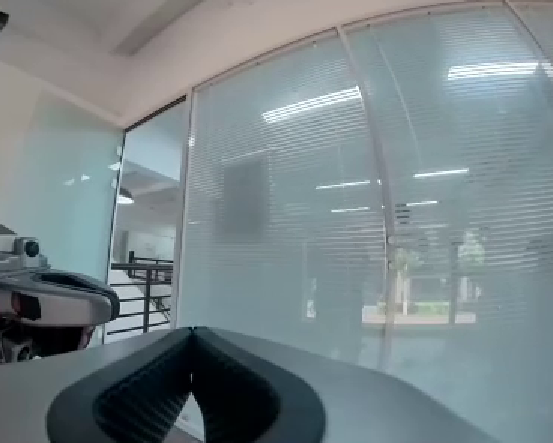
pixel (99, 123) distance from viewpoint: 58.5 in
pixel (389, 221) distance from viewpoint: 35.4 in
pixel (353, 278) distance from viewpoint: 36.7 in
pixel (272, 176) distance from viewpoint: 44.7 in
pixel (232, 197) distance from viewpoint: 46.6 in
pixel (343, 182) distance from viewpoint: 39.9 in
